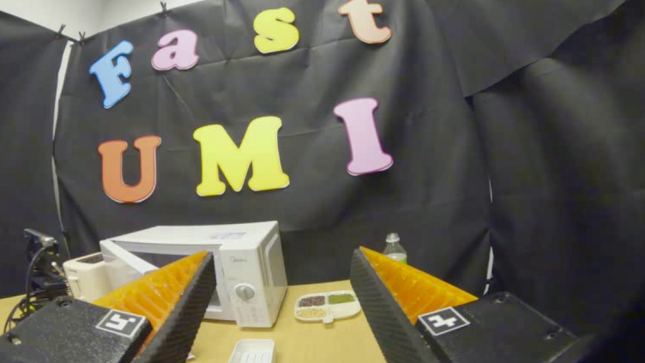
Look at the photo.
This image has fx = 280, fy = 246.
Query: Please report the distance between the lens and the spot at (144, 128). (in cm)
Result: 92.4 cm
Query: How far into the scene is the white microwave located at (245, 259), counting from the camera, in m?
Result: 0.516 m
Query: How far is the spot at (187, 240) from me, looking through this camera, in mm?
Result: 563 mm
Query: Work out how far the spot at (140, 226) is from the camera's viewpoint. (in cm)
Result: 90.1 cm
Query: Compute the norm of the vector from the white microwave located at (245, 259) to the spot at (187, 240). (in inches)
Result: 6.4 in
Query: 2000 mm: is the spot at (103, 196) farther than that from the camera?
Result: No
